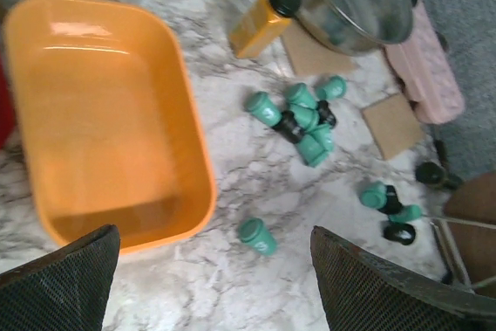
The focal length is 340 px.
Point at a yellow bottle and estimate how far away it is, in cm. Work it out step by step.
Pixel: (274, 10)
Opposite edges: (251, 8), (279, 34)
Apparent size = sqrt((279 - 251)^2 + (34 - 8)^2) = 38 px
Physical size: about 4.9 cm
Distance from the camera = focal length * physical size / apparent size = 340 * 4.9 / 38 = 43.8 cm
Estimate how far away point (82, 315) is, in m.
0.113
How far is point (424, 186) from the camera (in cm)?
65.2
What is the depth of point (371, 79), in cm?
64.7
